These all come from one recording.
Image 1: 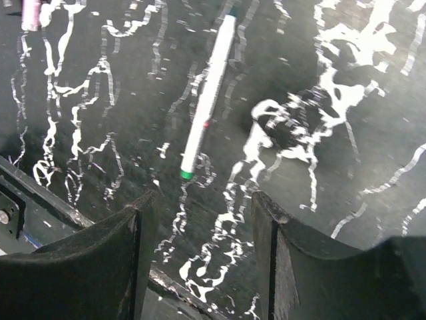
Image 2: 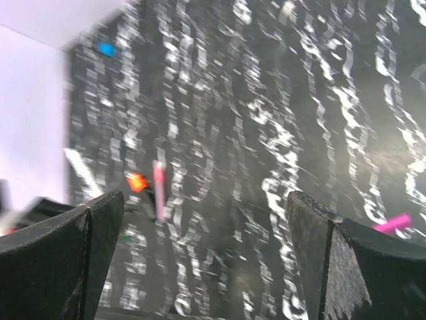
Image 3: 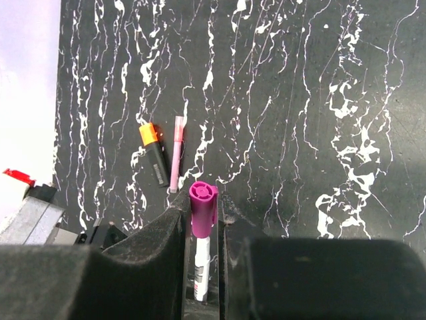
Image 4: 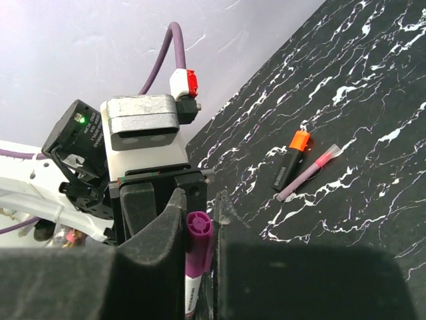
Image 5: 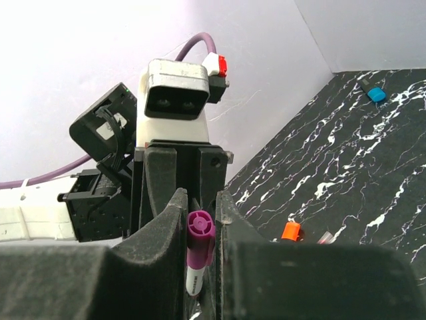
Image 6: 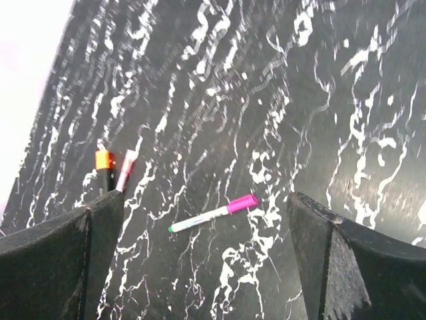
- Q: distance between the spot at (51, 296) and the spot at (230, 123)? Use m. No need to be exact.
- 0.35 metres
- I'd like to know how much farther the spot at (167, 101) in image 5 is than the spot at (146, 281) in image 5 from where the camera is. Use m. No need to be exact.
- 0.15 metres
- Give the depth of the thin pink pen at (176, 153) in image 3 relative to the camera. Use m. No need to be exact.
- 0.45 metres
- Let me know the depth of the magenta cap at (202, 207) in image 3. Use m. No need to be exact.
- 0.14 metres
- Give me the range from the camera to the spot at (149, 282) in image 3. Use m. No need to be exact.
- 0.05 metres
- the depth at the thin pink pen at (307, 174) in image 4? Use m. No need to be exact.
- 0.43 metres
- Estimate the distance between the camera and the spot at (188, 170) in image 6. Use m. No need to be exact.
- 0.43 metres
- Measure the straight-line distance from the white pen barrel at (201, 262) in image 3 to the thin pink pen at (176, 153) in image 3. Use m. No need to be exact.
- 0.27 metres
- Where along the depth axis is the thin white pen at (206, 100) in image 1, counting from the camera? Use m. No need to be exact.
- 0.22 metres
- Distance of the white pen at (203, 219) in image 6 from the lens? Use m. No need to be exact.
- 0.40 metres
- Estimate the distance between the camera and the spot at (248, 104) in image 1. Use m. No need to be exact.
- 0.21 metres
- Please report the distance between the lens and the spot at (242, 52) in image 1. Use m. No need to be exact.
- 0.20 metres
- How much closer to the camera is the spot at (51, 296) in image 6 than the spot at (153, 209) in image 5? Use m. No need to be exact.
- 0.12 metres
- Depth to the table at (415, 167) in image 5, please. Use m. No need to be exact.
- 0.44 metres
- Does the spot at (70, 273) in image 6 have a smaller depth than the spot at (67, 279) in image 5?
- no
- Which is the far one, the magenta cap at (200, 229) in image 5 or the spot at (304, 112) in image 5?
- the spot at (304, 112) in image 5
